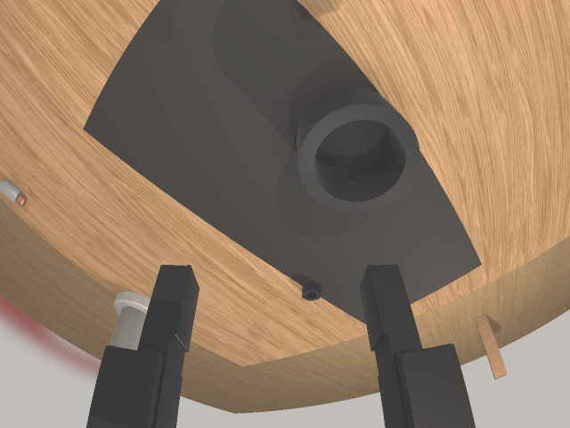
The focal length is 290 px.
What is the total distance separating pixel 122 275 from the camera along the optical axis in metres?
0.40

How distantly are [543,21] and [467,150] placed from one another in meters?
0.17

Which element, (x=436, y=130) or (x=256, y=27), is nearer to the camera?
(x=256, y=27)

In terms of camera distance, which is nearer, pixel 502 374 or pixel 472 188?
pixel 472 188

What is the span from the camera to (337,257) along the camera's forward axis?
1.190 ft

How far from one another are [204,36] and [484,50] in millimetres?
251

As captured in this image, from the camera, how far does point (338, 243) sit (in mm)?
347

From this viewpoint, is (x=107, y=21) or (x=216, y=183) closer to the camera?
(x=107, y=21)

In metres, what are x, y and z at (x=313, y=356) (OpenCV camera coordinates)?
(0.290, 1.423, 2.618)

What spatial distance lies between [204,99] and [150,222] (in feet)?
0.58

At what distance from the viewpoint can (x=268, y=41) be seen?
0.662 feet

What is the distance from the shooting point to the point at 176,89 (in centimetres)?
22.6

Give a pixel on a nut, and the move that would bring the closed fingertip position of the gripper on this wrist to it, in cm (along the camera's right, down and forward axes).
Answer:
[311, 288], offset (3.9, 7.5, 26.5)

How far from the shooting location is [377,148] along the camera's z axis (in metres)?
0.26

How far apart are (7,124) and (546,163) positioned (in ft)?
2.28

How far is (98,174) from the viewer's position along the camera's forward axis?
0.28 meters

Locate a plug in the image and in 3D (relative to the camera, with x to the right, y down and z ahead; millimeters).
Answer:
[12, 193], at (-391, -30, 278)

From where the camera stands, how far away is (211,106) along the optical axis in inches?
9.38

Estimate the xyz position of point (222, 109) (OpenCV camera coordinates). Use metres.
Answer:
(-0.056, -0.094, 0.240)
